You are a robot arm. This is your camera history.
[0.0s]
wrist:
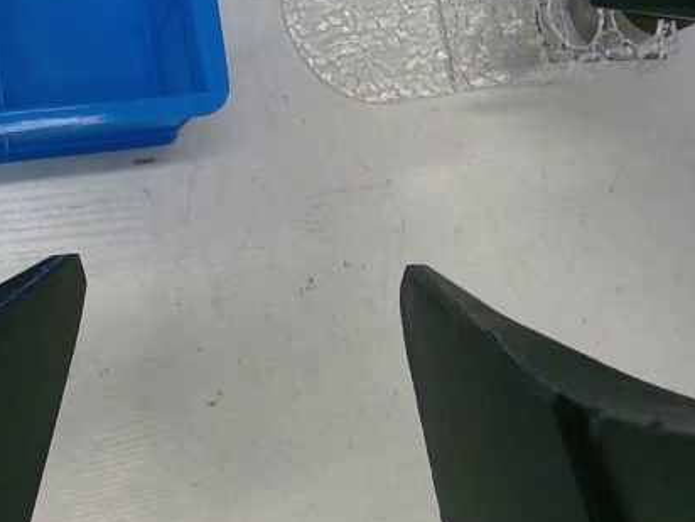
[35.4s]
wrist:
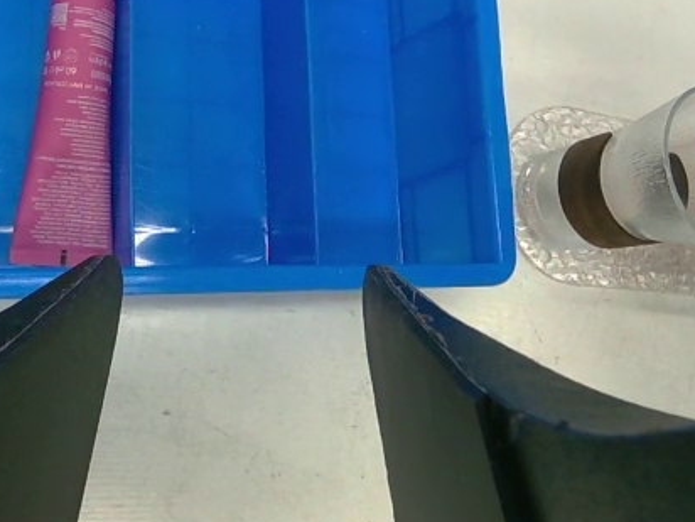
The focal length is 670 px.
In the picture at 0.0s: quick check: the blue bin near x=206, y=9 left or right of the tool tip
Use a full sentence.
The side of the gripper that the blue bin near x=206, y=9 is on is the left.

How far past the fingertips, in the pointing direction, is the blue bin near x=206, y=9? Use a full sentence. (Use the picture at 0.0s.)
Ignoring sideways offset, the blue bin near x=206, y=9 is ahead of the fingertips along the approach axis by 161 millimeters.

